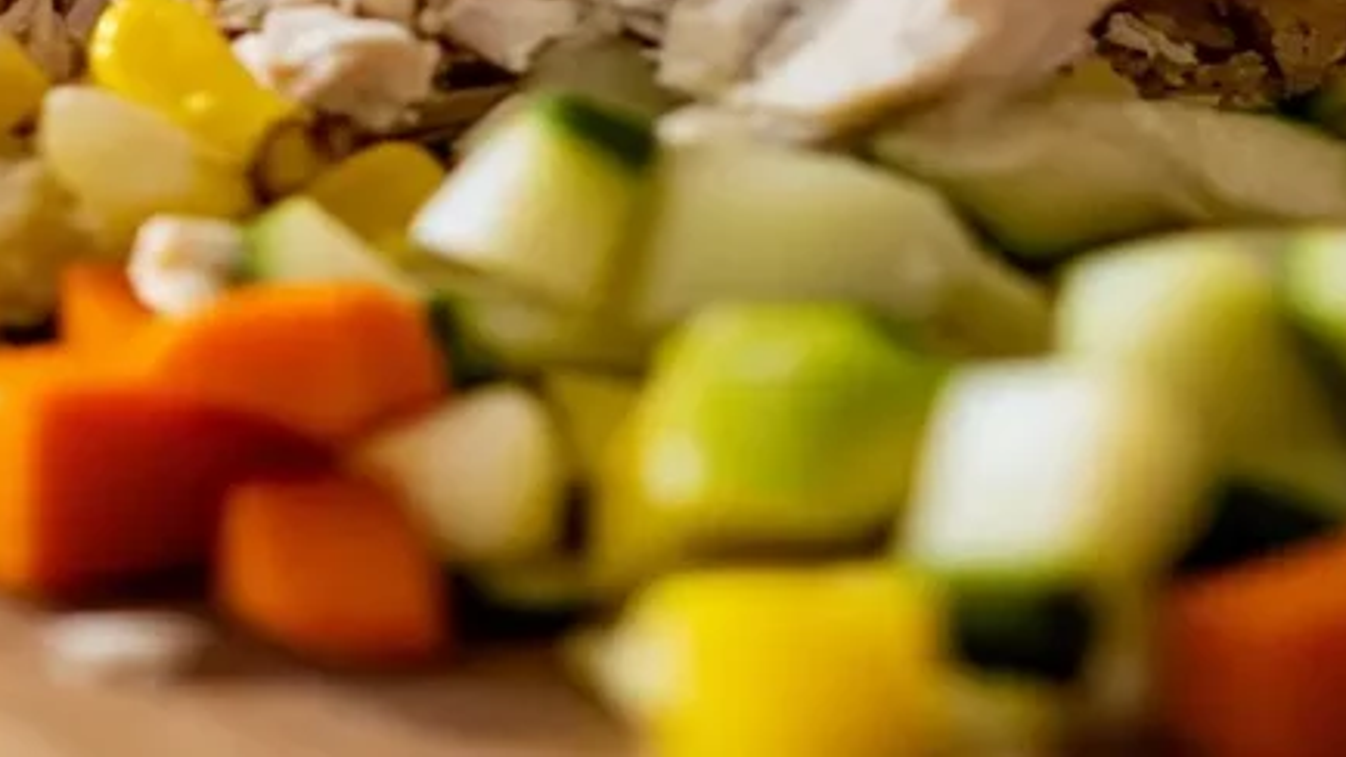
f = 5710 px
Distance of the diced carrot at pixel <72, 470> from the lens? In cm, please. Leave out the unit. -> 26.6
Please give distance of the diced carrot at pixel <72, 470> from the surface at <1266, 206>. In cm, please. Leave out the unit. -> 6.1
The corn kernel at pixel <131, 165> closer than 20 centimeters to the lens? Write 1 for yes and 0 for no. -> 0
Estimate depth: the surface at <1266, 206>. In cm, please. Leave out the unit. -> 28.1
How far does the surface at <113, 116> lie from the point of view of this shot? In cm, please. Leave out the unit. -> 28.4
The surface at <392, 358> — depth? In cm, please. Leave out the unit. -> 26.8
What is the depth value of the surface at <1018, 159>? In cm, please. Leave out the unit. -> 28.0
